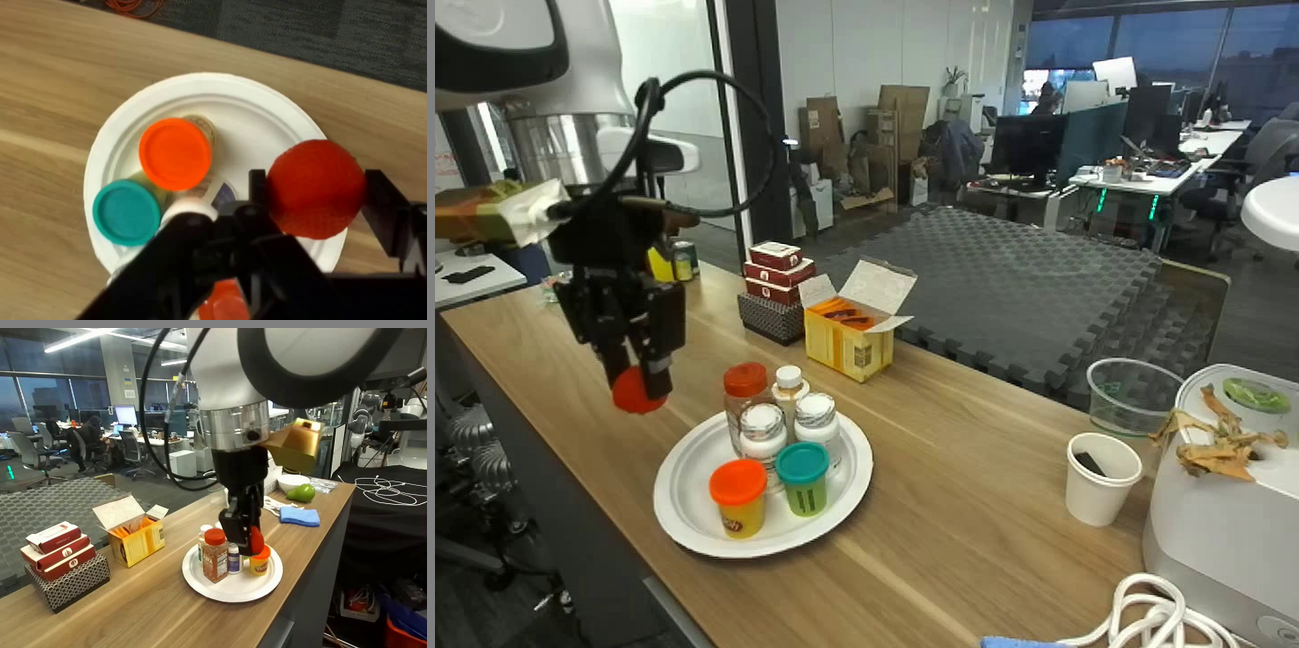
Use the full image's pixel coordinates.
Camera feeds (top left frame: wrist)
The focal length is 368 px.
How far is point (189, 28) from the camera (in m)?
1.36
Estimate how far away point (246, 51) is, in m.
0.29
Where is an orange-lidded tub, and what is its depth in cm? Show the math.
Pixel: (175, 154)
Edge pixels: (174, 117), (176, 190)
Size in pixels = √((176 − 174)² + (190 − 117)²) = 73 px
Real size ≈ 5.2 cm
Depth = focal length × real size ÷ size in pixels = 368 × 5.2 ÷ 73 = 26.2 cm
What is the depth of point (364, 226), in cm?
30.8
